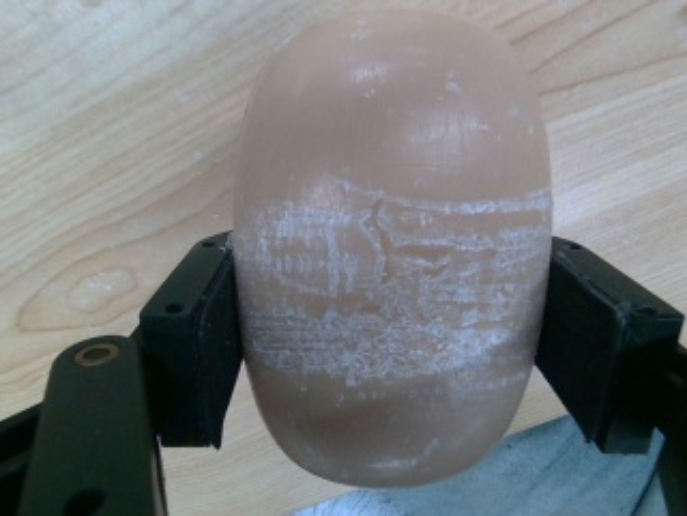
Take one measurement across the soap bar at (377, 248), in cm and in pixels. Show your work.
Actual size ~ 5.5 cm
Endpoints: (235, 248), (548, 248)
Apparent size = 548 - 235 = 313 px
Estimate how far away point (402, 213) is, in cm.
7.2
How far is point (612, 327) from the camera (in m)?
0.070
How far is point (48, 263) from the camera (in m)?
0.143
